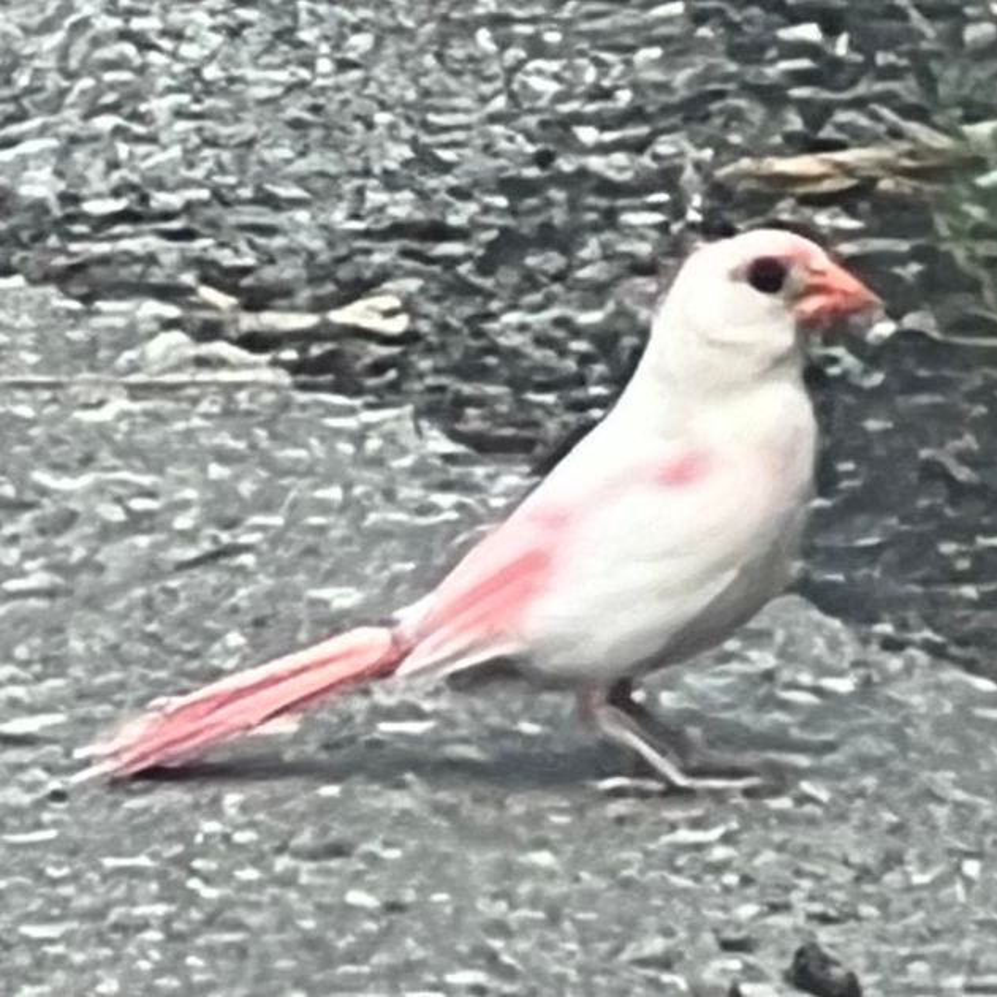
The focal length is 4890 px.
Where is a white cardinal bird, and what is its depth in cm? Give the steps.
Position in the image: (603, 527)
Edge pixels: (109, 774), (875, 306)
Size in the image = √((875 - 109)² + (774 - 306)²) = 898 px
Real size ≈ 21.0 cm
Depth = focal length · real size / size in the image = 4890 · 21.0 / 898 = 114.4 cm
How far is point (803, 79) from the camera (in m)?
1.27
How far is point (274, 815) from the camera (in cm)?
115.2
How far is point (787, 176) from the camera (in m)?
1.24
